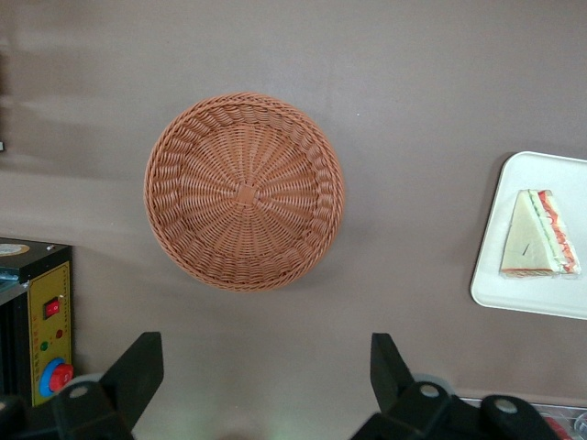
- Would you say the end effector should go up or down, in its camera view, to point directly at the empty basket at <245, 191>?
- Up.
